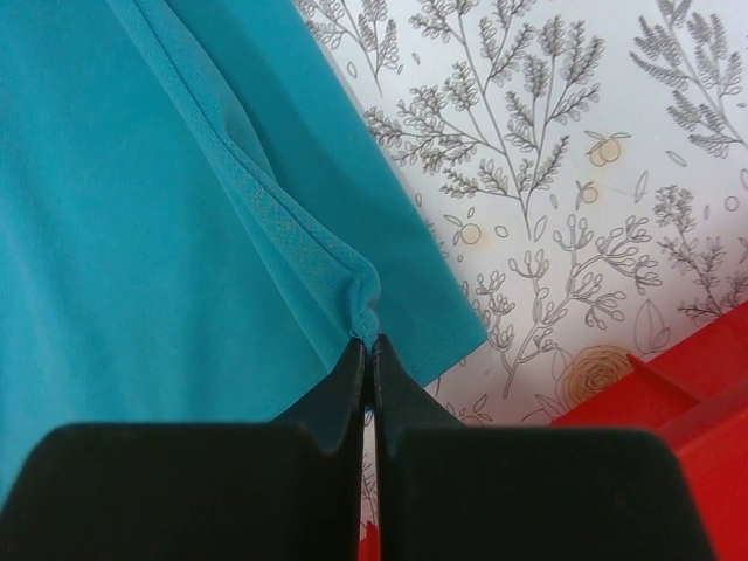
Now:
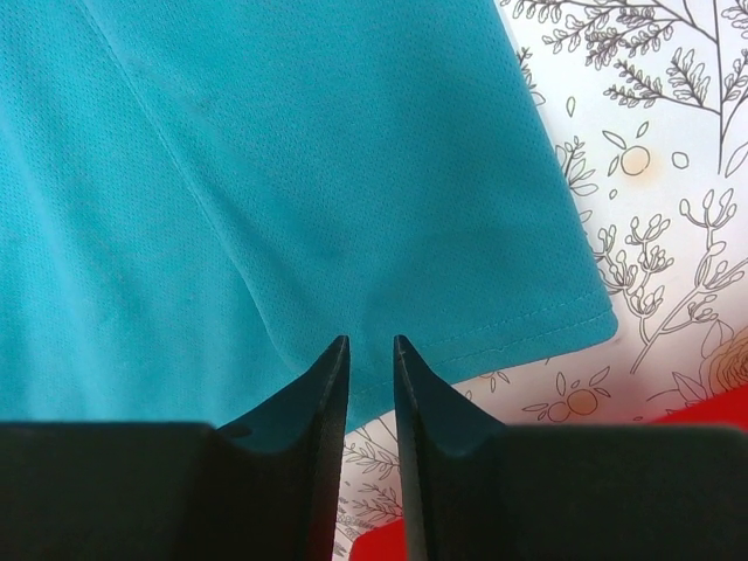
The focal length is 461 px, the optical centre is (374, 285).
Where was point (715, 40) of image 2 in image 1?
[504, 153]
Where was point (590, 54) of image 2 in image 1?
[425, 165]
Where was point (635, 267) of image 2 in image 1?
[487, 311]
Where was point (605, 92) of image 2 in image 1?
[440, 189]
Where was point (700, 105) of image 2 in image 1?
[505, 194]
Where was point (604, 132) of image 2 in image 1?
[445, 216]
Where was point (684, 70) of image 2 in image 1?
[489, 172]
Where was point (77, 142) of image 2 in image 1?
[58, 244]
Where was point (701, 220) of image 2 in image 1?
[527, 273]
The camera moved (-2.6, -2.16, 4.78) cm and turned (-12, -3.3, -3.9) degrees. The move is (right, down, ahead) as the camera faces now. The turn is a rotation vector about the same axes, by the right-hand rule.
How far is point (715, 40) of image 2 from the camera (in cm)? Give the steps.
Match in image 1: (504, 153)
Lens distortion: small
With the camera's turn undone = (504, 153) rotated by (12, 3.3, 3.9) degrees = (559, 48)
Disparity in x = 559 - 715 = -156 px
Pixels from centre = 559 - 374 = 185 px
Depth = (focal length * move right - pixels from centre * move ahead) / disparity = (461 * (-2.6) - 185 * 4.78) / (-156) = (-1198.6 - 884.3) / (-156) = -2082.9 / (-156) = 13.4 cm
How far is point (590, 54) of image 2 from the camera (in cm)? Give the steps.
Match in image 1: (425, 165)
Lens distortion: small
With the camera's turn undone = (425, 165) rotated by (12, 3.3, 3.9) degrees = (470, 58)
Disparity in x = 470 - 590 = -120 px
Pixels from centre = 470 - 374 = 96 px
Depth = (focal length * move right - pixels from centre * move ahead) / disparity = (461 * (-2.6) - 96 * 4.78) / (-120) = (-1198.6 - 458.88) / (-120) = -1657.48 / (-120) = 13.8 cm
